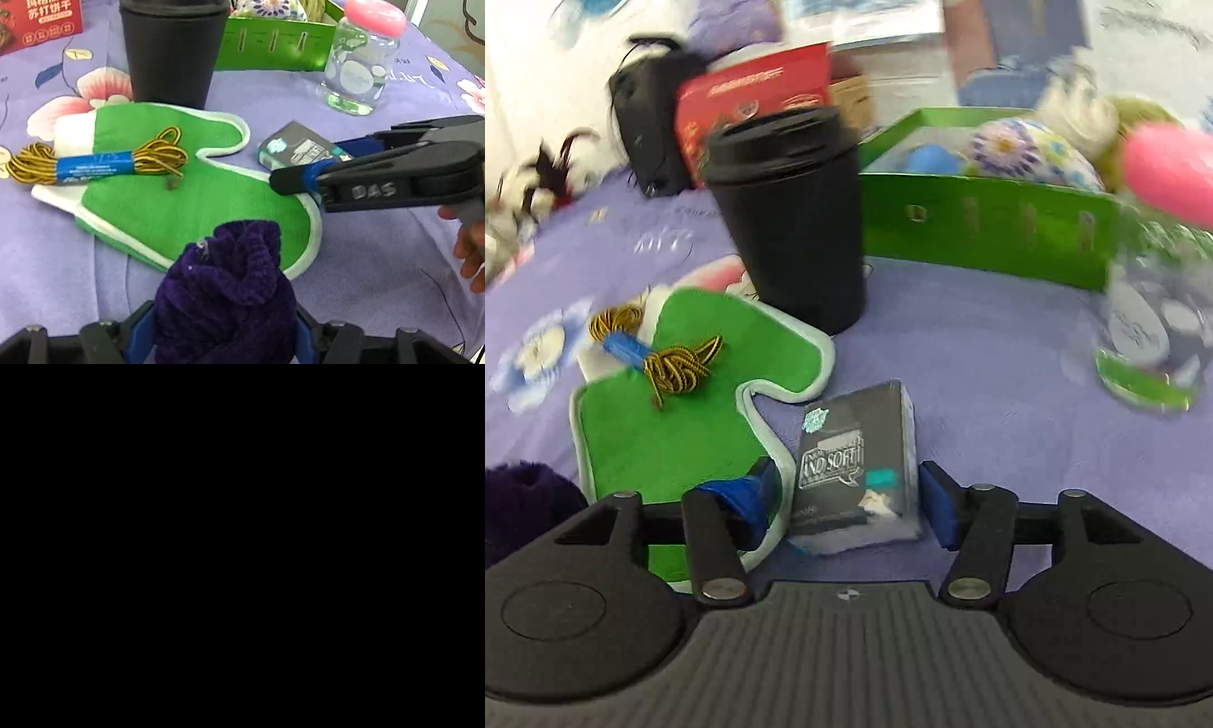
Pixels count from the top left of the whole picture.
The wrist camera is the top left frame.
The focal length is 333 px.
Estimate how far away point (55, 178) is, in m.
0.193
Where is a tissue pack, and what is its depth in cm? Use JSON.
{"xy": [295, 147], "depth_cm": 23.5}
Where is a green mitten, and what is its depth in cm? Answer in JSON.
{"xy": [173, 199], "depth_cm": 20.2}
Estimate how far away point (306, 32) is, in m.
0.323
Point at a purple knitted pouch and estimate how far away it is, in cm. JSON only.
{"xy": [224, 309], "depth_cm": 12.0}
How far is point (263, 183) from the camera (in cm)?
22.8
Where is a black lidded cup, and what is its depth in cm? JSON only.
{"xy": [175, 38], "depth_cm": 20.3}
